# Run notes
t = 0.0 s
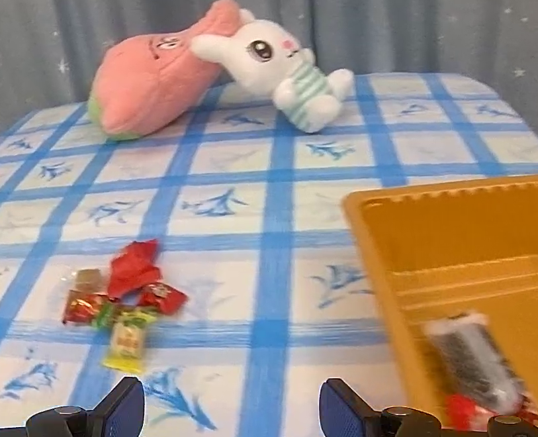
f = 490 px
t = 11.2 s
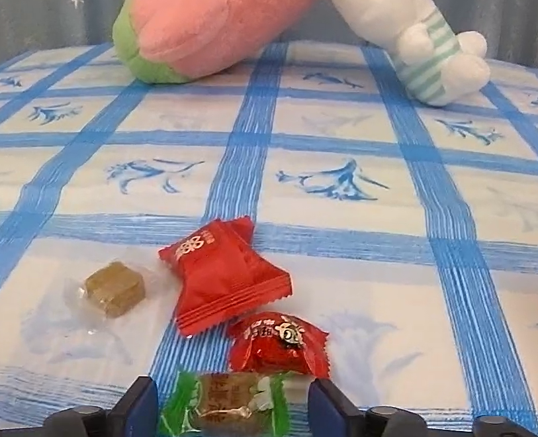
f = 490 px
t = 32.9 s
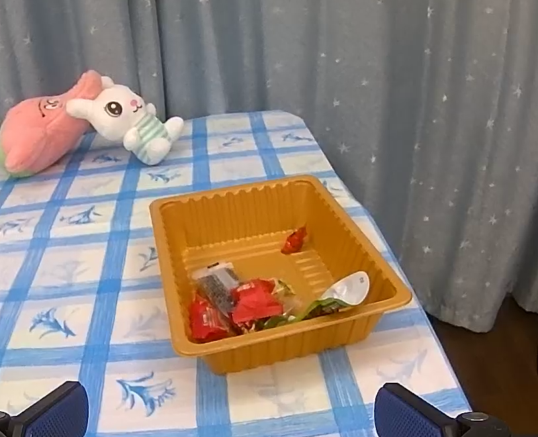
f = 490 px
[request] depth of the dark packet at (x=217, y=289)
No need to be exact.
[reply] The dark packet at (x=217, y=289) sits about 51 cm away.
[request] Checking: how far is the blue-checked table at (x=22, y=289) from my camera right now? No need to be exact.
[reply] 54 cm from the camera.
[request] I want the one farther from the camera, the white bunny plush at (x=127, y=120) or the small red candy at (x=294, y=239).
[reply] The white bunny plush, by depth.
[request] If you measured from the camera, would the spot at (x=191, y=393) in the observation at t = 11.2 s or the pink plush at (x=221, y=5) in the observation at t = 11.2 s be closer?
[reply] It's the spot at (x=191, y=393) in the observation at t = 11.2 s.
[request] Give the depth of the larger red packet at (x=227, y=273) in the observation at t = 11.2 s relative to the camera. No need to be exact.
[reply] Approximately 19 cm.
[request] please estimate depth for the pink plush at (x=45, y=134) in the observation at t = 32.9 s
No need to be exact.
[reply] That's 77 cm.
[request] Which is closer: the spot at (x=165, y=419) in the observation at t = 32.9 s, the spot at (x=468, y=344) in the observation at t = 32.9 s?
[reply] The closer one is the spot at (x=165, y=419) in the observation at t = 32.9 s.
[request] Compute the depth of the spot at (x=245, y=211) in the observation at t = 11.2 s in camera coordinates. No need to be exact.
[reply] Estimated at 26 cm.
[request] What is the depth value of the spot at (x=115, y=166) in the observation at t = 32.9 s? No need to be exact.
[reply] About 82 cm.
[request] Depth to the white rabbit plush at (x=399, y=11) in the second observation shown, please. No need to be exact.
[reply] Approximately 36 cm.
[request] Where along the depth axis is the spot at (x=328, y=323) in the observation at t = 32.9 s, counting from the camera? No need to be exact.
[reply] Estimated at 40 cm.
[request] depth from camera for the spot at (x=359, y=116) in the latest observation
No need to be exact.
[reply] 111 cm, roughly.
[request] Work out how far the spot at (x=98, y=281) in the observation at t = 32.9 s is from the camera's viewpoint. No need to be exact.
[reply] I'd say 56 cm.
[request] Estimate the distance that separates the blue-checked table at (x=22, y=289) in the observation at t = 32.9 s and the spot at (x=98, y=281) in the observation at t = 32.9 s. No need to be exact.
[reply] approx 10 cm
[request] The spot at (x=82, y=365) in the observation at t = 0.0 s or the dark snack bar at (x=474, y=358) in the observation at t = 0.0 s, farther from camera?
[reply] Looks like the spot at (x=82, y=365) in the observation at t = 0.0 s.
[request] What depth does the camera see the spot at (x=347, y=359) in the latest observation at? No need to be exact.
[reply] Roughly 44 cm from the viewpoint.
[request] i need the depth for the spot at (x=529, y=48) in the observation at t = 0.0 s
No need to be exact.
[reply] That's 76 cm.
